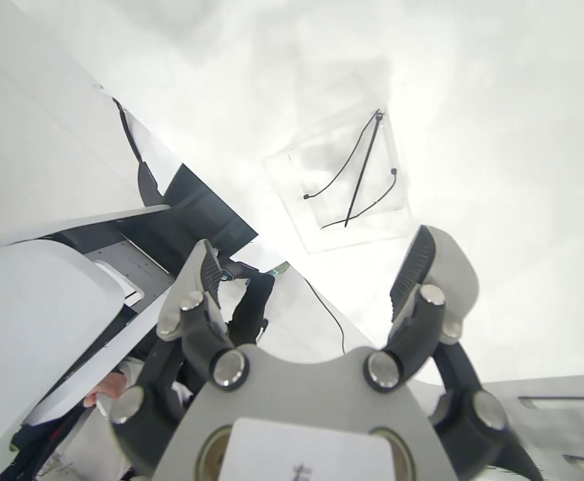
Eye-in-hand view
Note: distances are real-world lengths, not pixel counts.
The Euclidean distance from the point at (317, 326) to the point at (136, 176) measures 1.508 m.
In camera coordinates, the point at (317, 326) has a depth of 1.497 m.
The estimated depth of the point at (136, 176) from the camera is 1.156 m.
